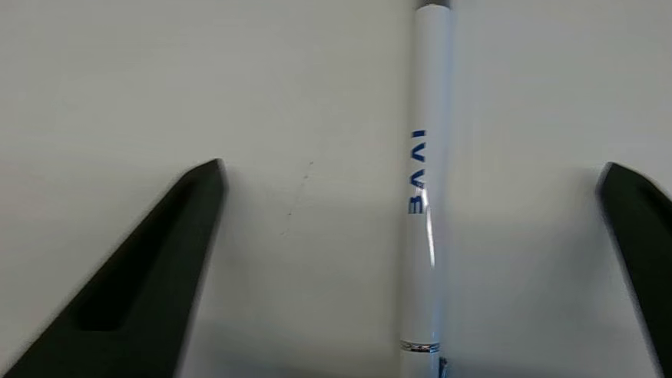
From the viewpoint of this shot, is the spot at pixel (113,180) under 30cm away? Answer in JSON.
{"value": true}
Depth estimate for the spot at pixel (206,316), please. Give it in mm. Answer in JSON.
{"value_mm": 159}
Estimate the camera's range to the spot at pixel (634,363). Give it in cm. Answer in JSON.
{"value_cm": 14.1}
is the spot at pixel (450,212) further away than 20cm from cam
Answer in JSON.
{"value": false}
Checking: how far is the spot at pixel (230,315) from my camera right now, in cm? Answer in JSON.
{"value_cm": 15.8}
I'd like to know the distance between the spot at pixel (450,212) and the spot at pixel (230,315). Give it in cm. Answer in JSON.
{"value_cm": 7.7}
